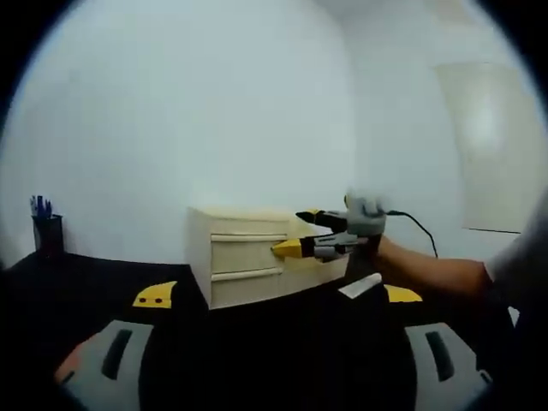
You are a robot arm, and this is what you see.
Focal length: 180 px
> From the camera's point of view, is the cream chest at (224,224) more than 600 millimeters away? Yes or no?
no
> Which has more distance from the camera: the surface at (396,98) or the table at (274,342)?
the surface at (396,98)
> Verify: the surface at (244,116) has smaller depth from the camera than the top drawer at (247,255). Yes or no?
no
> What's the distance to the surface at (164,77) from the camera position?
314 millimeters
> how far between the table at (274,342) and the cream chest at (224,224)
171 millimeters
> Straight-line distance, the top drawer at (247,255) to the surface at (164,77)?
483 millimeters
